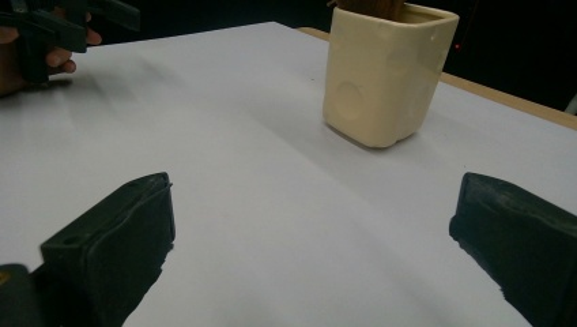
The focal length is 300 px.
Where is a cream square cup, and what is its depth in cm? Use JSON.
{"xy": [387, 53], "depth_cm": 21.7}
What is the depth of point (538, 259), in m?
0.064
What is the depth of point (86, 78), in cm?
38.2
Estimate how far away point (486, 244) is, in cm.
7.6
